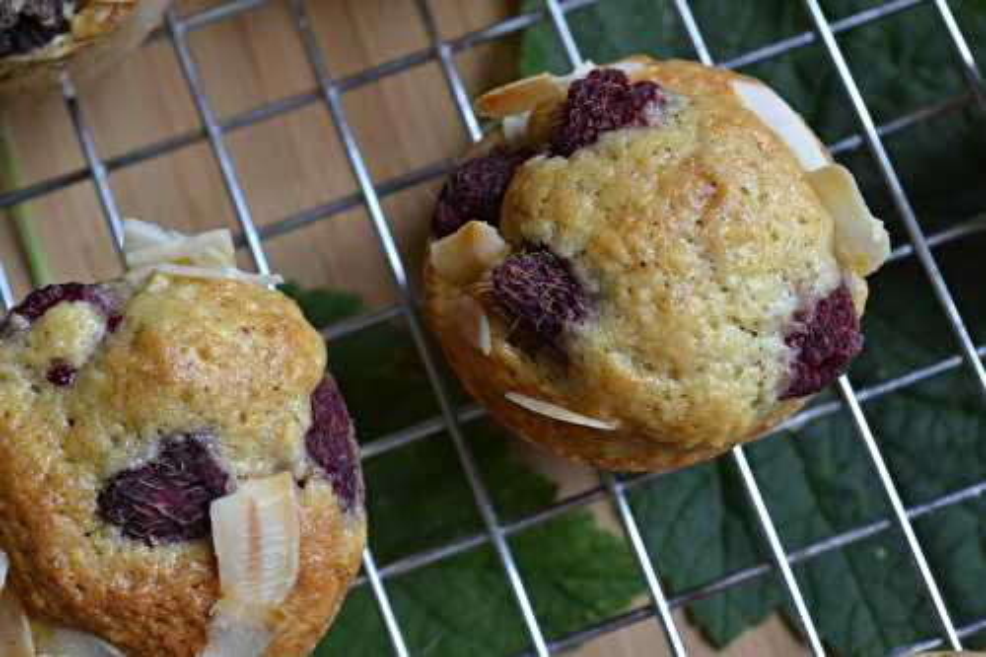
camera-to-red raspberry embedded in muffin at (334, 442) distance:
13 inches
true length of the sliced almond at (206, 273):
1 inch
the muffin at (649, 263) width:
3 inches
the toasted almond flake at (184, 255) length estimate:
1 inch
